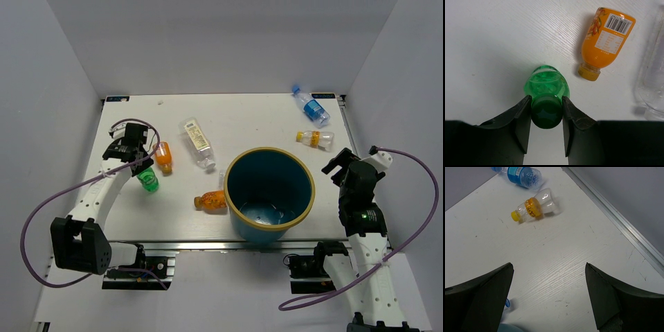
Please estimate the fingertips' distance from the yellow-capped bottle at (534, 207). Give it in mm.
276
